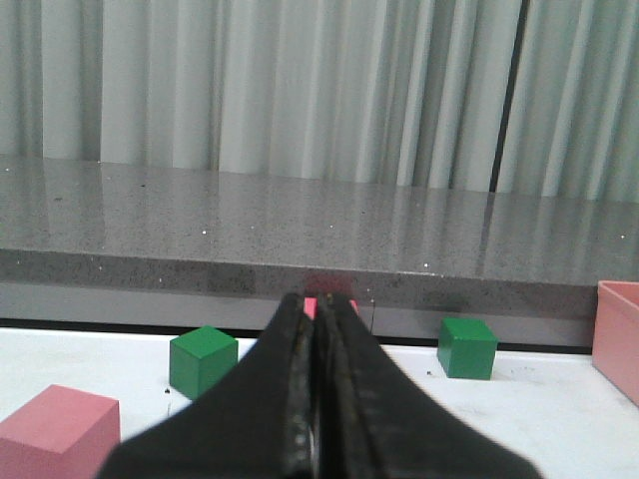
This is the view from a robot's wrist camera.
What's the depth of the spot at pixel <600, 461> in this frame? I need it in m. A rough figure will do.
0.43 m.
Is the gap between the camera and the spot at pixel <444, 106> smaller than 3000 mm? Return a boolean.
True
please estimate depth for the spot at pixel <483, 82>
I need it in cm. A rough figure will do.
118 cm.
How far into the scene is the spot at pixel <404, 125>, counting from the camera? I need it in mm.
1192 mm.
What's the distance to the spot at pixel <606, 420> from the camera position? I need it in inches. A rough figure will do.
19 in.
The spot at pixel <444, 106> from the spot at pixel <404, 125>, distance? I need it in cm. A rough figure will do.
11 cm.
